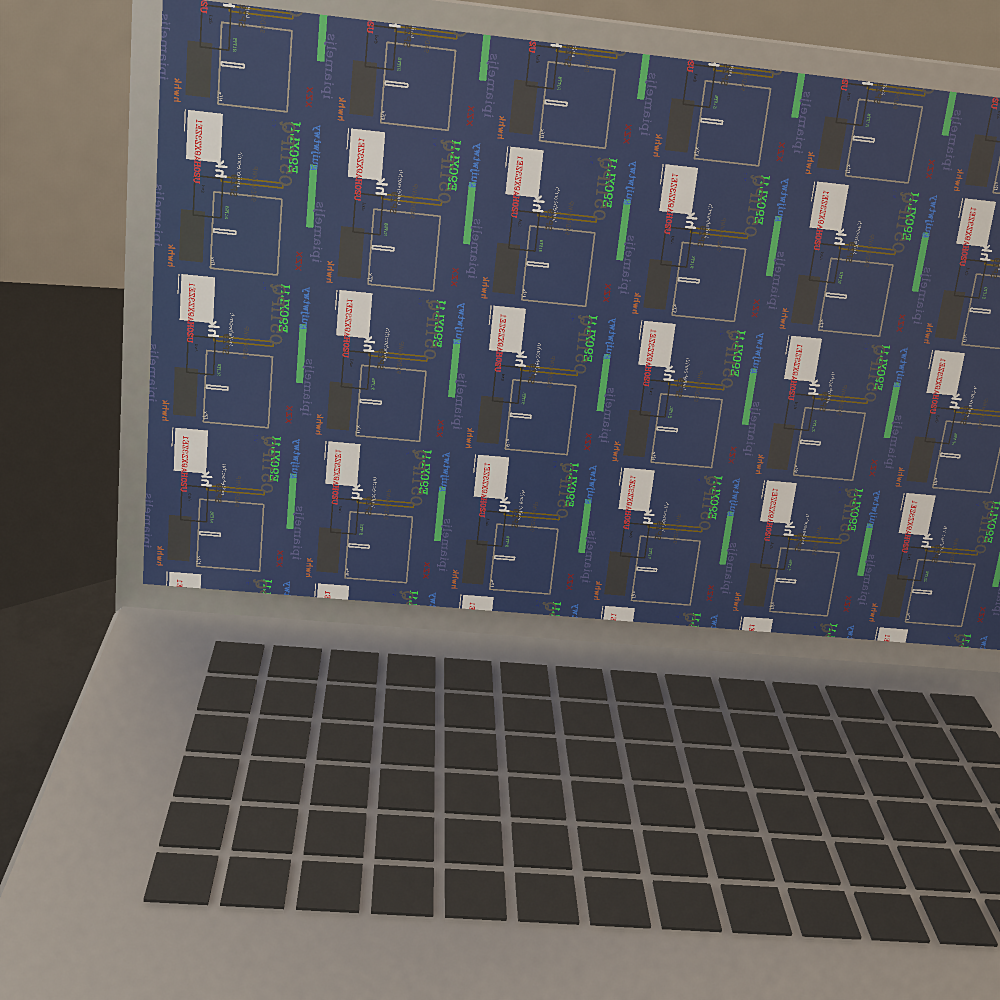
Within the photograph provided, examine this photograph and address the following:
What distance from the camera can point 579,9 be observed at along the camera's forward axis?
9.586 ft

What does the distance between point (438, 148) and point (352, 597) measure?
5.99 inches

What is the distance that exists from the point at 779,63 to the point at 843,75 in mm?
21

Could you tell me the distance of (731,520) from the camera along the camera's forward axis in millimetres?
420

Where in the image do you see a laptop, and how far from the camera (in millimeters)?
(538, 523), 415 millimeters

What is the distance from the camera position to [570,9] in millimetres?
2918

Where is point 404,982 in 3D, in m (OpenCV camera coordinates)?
(-0.023, 0.117, 0.292)

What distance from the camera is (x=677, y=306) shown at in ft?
1.309

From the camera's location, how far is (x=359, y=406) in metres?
0.400

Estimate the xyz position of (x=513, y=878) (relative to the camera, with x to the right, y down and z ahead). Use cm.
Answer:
(0.4, 10.2, 32.6)

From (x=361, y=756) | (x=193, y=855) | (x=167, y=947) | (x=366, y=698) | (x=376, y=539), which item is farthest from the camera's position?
(x=376, y=539)

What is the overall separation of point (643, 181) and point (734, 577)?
0.458ft

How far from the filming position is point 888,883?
0.340m

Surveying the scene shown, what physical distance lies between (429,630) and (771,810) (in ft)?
0.430

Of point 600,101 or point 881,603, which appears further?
point 881,603

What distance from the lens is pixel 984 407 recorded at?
41.5 centimetres

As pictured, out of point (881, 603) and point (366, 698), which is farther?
point (881, 603)

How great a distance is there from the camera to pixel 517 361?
1.312 ft
